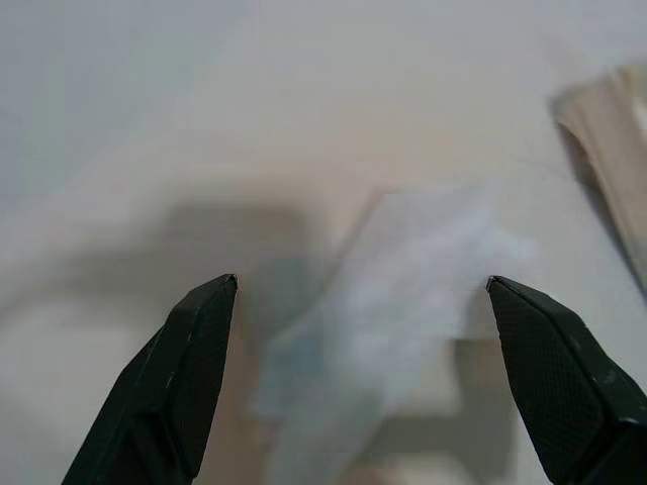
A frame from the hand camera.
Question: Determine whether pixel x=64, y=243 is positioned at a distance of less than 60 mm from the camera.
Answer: no

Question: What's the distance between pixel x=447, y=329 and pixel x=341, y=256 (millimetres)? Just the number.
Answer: 34

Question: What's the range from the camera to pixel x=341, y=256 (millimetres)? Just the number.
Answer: 113

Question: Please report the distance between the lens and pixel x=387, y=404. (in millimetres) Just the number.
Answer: 101

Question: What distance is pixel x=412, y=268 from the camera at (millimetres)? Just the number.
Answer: 111

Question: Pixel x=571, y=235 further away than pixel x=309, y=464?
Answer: yes

